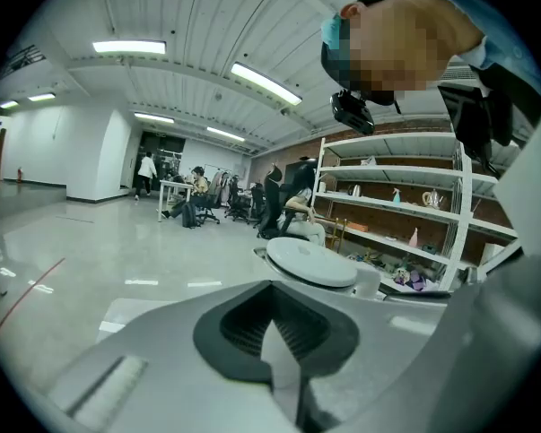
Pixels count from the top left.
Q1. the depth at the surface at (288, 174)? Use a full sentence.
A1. The estimated depth of the surface at (288, 174) from the camera is 309.4 cm.

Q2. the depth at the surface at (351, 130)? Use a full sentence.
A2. The estimated depth of the surface at (351, 130) from the camera is 217.5 cm.

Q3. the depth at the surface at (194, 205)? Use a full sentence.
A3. The estimated depth of the surface at (194, 205) from the camera is 227.9 cm.

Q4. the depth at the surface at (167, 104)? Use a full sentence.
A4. The estimated depth of the surface at (167, 104) from the camera is 241.2 cm.

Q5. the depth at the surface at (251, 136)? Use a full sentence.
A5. The estimated depth of the surface at (251, 136) from the camera is 418.6 cm.

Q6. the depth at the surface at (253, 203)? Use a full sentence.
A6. The estimated depth of the surface at (253, 203) from the camera is 372.1 cm.

